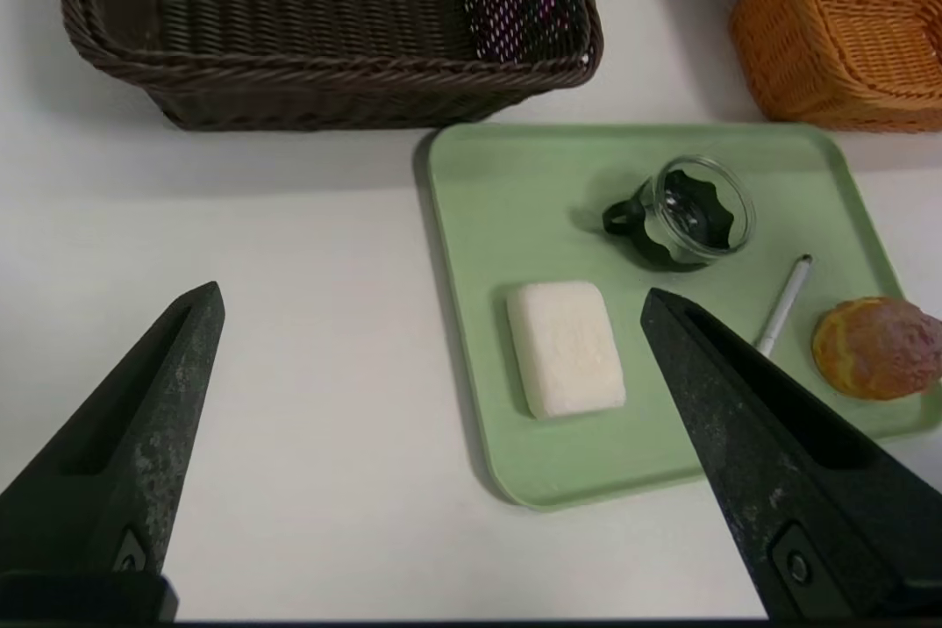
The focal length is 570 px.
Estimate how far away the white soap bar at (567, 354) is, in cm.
35.6
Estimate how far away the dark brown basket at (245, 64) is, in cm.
31.3
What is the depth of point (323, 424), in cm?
33.4
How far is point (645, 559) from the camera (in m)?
0.35
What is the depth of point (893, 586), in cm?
6.2
